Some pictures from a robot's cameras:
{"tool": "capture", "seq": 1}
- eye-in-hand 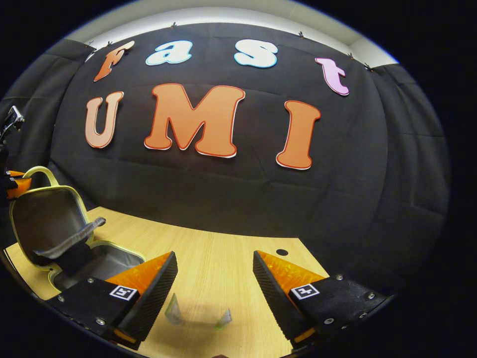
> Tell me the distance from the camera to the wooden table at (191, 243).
around 569 millimeters
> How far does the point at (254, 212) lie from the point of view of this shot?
around 674 millimeters
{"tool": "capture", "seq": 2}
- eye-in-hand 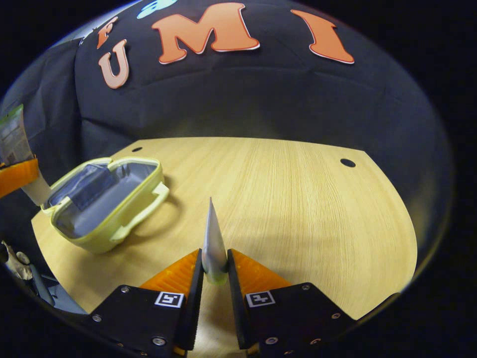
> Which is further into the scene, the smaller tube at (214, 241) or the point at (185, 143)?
the point at (185, 143)
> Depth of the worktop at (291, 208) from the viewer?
around 309 millimeters
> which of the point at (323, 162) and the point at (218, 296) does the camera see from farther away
the point at (323, 162)
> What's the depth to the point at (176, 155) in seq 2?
around 538 millimeters
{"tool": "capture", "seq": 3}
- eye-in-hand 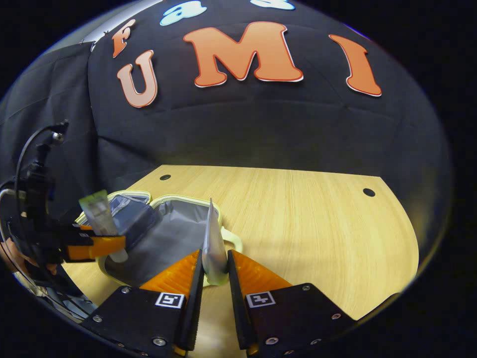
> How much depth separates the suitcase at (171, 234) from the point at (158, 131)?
around 272 millimeters
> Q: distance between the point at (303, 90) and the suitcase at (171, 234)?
around 628 millimeters
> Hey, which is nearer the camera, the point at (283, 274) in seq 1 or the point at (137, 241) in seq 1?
the point at (283, 274) in seq 1
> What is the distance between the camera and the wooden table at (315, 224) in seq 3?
around 382 millimeters
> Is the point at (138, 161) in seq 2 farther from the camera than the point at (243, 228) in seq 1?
no
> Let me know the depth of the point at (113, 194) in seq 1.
around 600 millimeters
